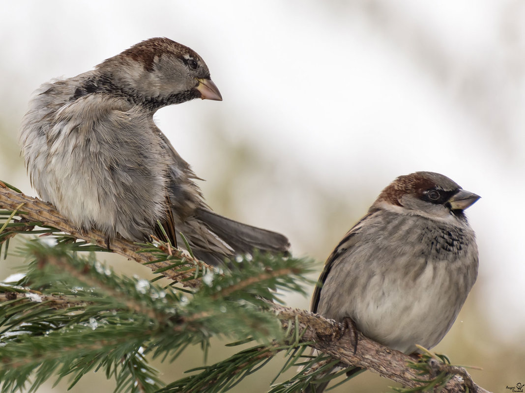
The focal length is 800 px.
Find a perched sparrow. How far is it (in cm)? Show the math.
Location: (129, 151)
Opposite edges: (61, 80), (229, 256)
Span in pixels = sqrt((229 - 61)^2 + (256 - 80)^2) = 243 px
Actual span: about 8.8 cm
Distance = focal length * actual span / span in pixels = 800 * 8.8 / 243 = 29.0 cm
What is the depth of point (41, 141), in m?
0.283
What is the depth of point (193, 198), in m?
0.318
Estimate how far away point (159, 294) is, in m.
0.199
